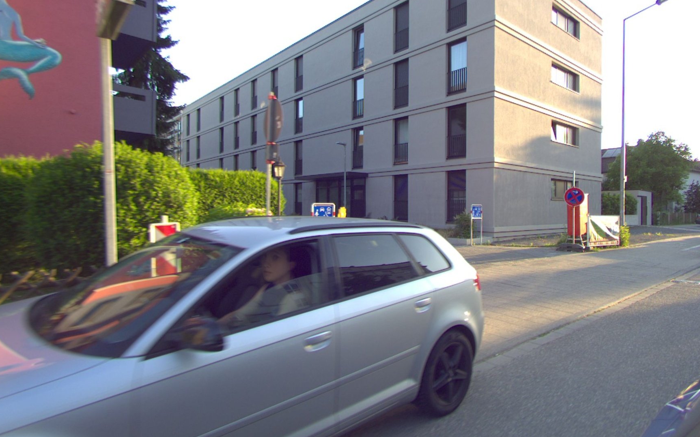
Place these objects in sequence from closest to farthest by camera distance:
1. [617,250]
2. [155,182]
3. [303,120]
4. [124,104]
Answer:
1. [155,182]
2. [124,104]
3. [617,250]
4. [303,120]

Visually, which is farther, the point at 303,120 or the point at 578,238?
the point at 303,120

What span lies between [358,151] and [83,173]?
1860 centimetres

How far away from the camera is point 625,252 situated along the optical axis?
12.3 m

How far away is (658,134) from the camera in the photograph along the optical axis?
39332 millimetres

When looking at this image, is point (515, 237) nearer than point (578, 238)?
No

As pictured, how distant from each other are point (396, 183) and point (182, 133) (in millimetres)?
35744

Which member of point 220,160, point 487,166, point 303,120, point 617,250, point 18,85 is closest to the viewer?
point 18,85

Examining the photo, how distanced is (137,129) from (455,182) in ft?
42.6

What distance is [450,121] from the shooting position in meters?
18.8

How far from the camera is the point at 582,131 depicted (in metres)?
22.2

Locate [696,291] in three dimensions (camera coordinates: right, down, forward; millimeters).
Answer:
(6134, 1243, 7097)

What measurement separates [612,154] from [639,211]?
24.8 m

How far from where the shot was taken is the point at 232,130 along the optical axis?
1450 inches

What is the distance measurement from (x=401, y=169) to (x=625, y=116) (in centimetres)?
972

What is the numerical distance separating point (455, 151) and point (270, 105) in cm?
1416

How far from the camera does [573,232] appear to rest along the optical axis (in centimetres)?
1345

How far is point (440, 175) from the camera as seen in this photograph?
62.1 ft

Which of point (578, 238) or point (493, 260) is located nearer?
point (493, 260)

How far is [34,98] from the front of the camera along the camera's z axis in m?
9.60

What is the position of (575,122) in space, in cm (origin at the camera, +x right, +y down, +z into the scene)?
(1225, -501, 2154)

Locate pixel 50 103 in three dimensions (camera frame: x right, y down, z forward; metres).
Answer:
(-7.28, -2.69, 9.82)

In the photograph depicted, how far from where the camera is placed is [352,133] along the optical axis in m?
23.9
